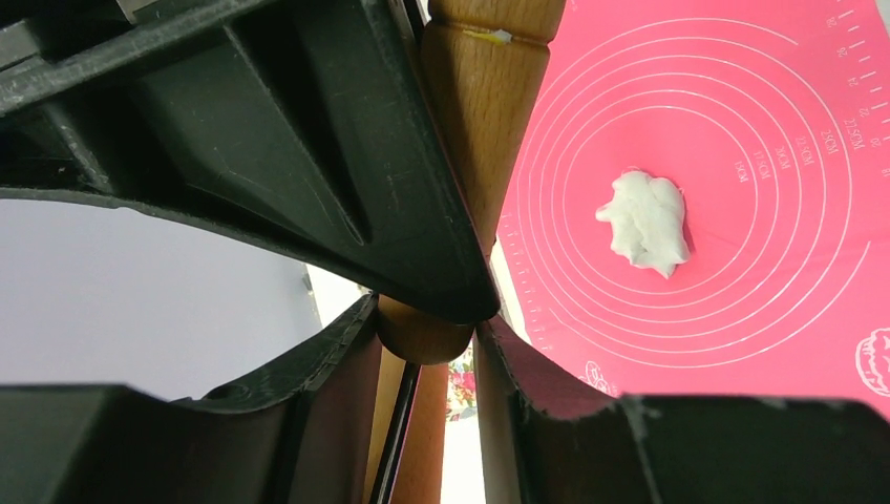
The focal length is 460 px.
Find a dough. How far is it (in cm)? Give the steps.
Position in the image: (643, 212)
Edge pixels: (628, 259), (671, 184)
Apparent span = √((671 - 628)² + (259 - 184)²) = 86 px
Real span ≈ 6.3 cm
Distance = focal length · real span / apparent span = 460 · 6.3 / 86 = 33.7 cm
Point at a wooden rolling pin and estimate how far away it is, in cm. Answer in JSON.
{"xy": [486, 36], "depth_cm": 8.5}
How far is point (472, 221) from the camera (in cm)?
9.6
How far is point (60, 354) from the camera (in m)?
0.51
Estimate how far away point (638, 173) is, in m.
0.34
